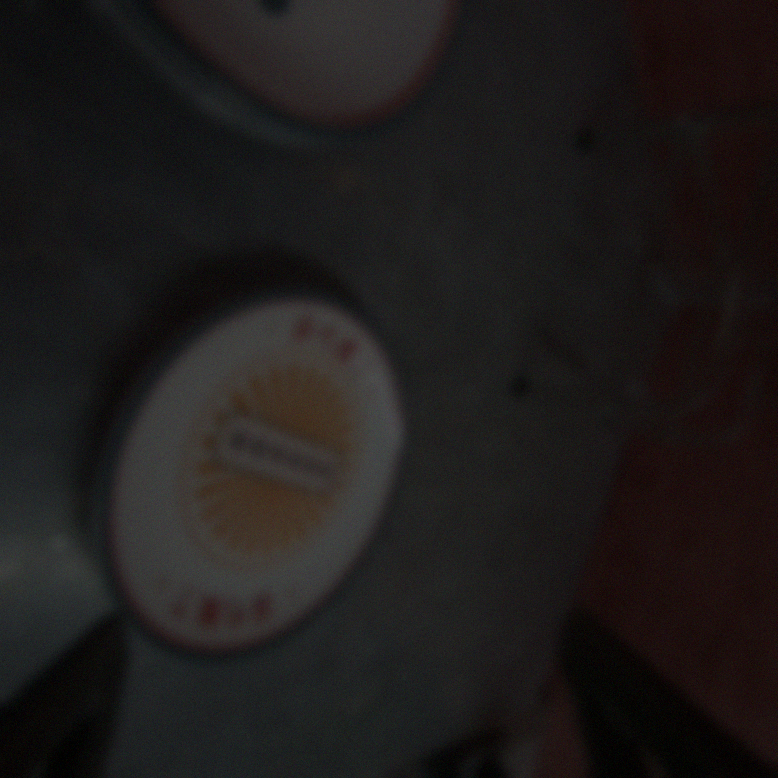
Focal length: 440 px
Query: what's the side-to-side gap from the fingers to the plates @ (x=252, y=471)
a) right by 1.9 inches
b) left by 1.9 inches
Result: b
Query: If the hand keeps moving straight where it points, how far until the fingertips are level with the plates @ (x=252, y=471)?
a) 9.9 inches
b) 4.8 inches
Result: b
